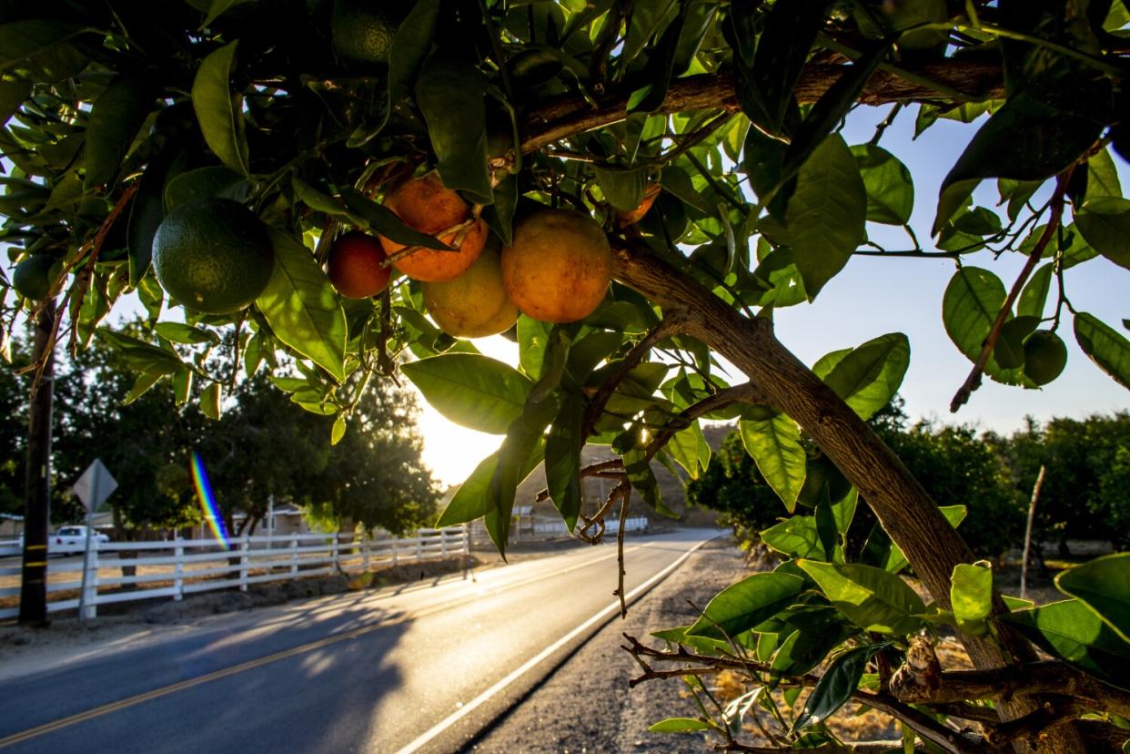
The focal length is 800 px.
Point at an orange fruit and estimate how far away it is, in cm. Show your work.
Location: (557, 266)
Endpoints: (546, 321), (569, 210)
Size in pixels = √((569 − 546)² + (321 − 210)²) = 113 px
Physical size ≈ 7.5 cm
Depth = focal length × physical size / size in pixels = 800 × 7.5 / 113 = 53.1 cm
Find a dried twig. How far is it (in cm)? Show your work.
Location: (1013, 293)
Endpoints: (956, 411), (1074, 168)
Size in pixels = √((1074 − 956)² + (411 − 168)²) = 270 px
Physical size ≈ 19.0 cm
Depth = focal length × physical size / size in pixels = 800 × 19.0 / 270 = 56.3 cm
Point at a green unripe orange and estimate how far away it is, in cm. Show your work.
Location: (213, 256)
Endpoints: (155, 237), (270, 275)
Size in pixels = √((270 − 155)² + (275 − 237)²) = 121 px
Physical size ≈ 6.7 cm
Depth = focal length × physical size / size in pixels = 800 × 6.7 / 121 = 44.3 cm
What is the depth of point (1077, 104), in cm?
33.0
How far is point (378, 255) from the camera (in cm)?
55.9
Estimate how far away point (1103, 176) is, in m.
0.62
